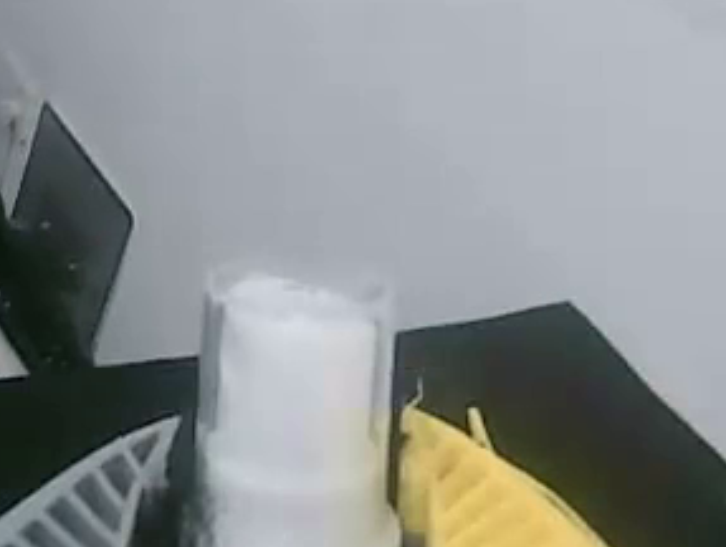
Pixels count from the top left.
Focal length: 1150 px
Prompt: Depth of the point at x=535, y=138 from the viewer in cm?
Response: 86.8

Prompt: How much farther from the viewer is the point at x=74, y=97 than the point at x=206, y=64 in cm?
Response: 24.2

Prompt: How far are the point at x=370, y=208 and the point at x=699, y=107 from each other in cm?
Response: 35.1

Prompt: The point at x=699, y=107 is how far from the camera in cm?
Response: 75.5

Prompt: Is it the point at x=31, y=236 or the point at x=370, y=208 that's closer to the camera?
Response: point at x=370, y=208

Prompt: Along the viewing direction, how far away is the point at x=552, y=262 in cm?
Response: 87.2

